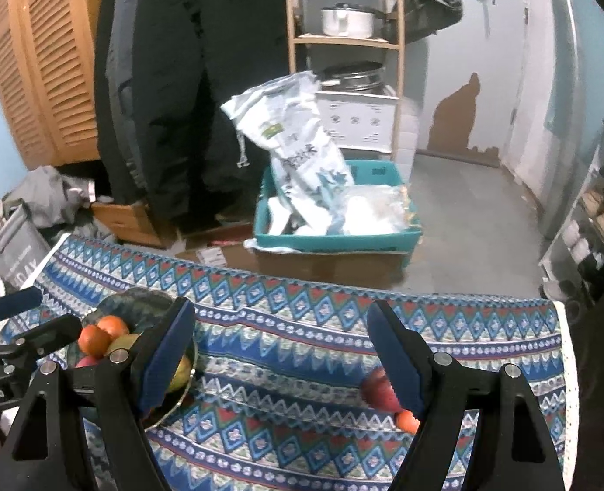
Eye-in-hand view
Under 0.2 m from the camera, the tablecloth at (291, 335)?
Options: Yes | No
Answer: No
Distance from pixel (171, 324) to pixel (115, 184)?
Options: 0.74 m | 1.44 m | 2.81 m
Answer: 0.74 m
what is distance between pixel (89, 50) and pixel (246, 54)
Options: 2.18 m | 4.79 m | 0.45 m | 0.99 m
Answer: 0.45 m
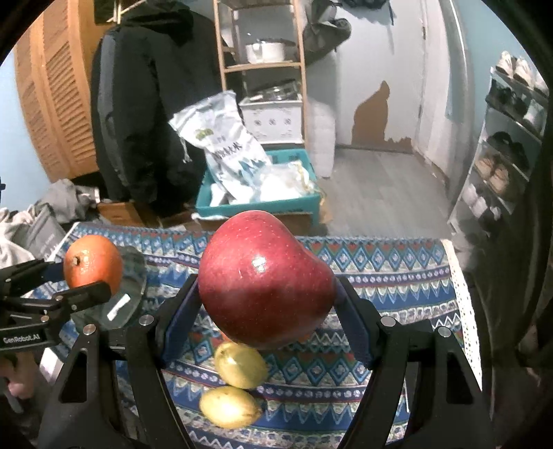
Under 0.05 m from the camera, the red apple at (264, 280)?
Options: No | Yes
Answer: No
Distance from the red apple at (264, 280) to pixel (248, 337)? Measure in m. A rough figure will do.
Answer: 0.03 m.
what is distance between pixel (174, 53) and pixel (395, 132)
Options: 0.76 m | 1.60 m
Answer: 1.60 m
